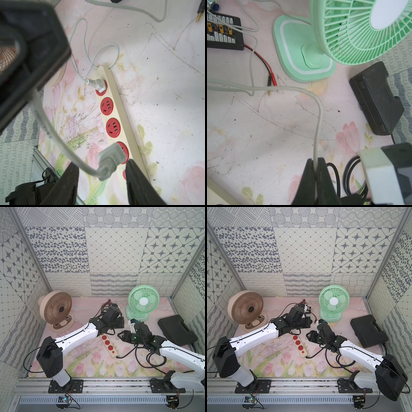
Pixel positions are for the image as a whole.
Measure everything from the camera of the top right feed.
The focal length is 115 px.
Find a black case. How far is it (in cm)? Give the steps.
Pixel: (377, 99)
Edge pixels: (364, 69), (392, 130)
Size in the image = √((392 - 364)² + (130 - 69)²) = 67 px
True size ≈ 23.2 cm
Distance from the camera = focal length × true size / size in the image = 115 × 23.2 / 67 = 39.8 cm
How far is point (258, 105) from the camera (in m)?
0.265
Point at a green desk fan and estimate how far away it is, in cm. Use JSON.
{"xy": [366, 32], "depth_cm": 19.1}
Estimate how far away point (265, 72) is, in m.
0.289
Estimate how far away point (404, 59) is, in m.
0.503
